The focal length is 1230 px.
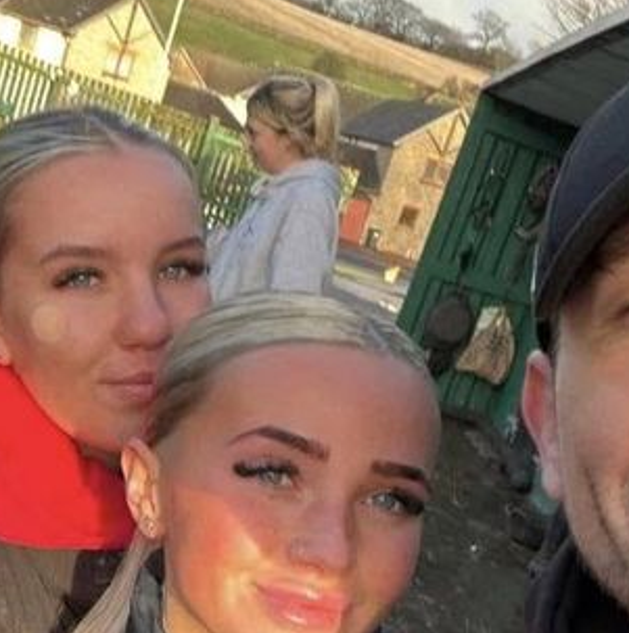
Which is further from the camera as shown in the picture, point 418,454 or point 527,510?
point 527,510

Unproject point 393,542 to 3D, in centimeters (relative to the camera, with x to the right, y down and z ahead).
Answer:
(11, 31, 167)

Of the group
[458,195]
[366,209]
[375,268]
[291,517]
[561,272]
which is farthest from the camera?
[366,209]

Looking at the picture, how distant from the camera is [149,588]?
66.9 inches

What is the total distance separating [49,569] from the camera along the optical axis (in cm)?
183

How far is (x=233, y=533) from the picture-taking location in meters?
1.60

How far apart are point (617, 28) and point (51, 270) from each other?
210 inches

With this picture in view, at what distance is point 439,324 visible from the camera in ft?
37.2

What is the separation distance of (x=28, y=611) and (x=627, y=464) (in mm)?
963

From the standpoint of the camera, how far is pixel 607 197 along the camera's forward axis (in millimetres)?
1230

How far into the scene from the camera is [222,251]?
15.3ft

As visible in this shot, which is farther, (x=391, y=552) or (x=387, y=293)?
(x=387, y=293)

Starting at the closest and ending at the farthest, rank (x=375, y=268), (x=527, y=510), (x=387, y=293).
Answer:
(x=527, y=510)
(x=387, y=293)
(x=375, y=268)

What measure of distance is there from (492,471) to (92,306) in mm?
8716

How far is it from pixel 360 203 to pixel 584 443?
5697 cm

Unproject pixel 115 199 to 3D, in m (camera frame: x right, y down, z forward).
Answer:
(-0.31, -0.18, 2.00)

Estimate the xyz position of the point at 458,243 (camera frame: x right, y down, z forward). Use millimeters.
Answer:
(1334, -666, 11508)

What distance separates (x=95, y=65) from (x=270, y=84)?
62095 mm

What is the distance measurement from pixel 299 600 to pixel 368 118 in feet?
211

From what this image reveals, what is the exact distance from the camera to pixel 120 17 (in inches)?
2566

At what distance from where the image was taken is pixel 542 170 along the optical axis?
11.5 meters

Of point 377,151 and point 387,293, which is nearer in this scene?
point 387,293

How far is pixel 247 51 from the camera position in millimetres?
71899
